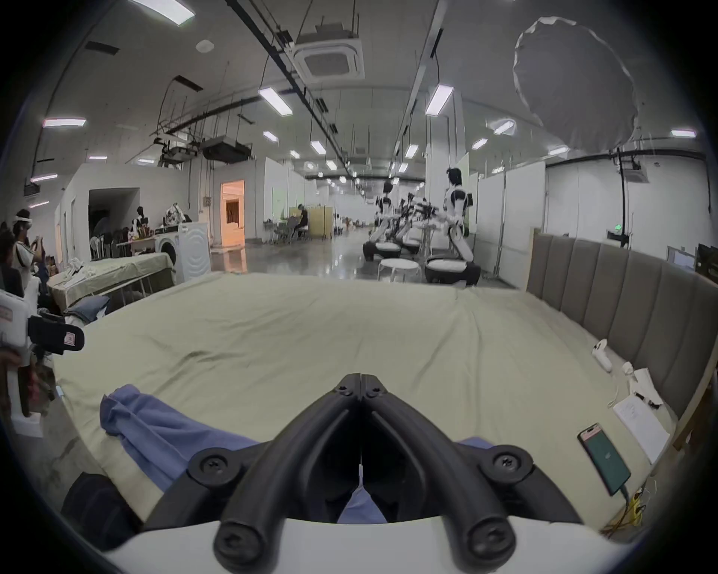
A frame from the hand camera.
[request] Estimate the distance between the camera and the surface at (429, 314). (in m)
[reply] It's 0.71 metres away.
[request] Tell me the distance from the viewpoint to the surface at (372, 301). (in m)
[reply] Depth: 0.83 metres.
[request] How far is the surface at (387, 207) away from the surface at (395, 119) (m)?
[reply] Approximately 5.43 metres.
